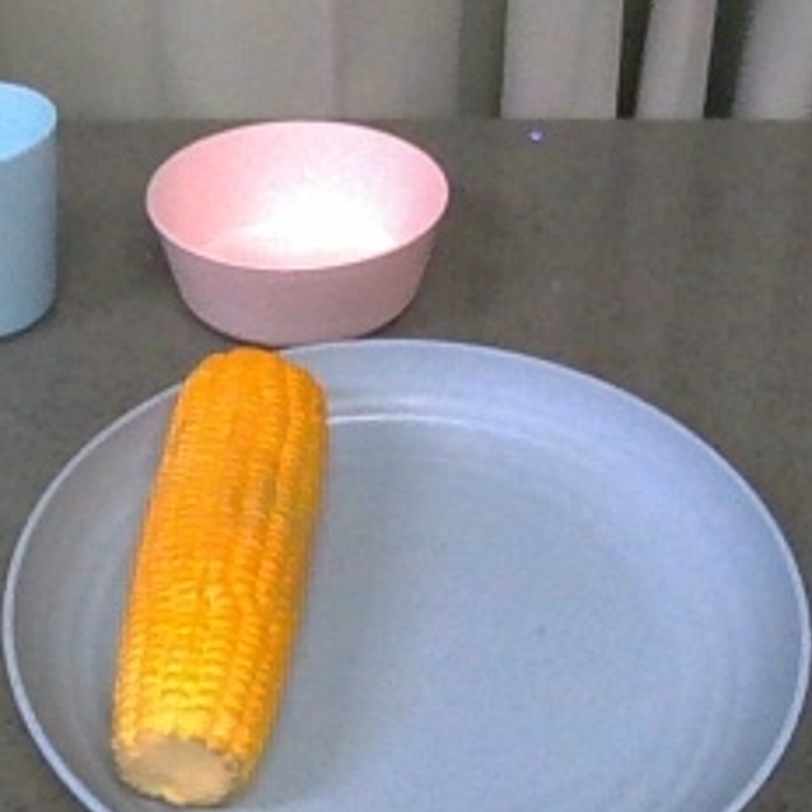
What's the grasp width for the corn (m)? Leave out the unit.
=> 0.048
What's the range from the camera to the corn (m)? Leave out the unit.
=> 0.376
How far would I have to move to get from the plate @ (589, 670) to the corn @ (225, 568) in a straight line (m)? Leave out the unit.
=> 0.109
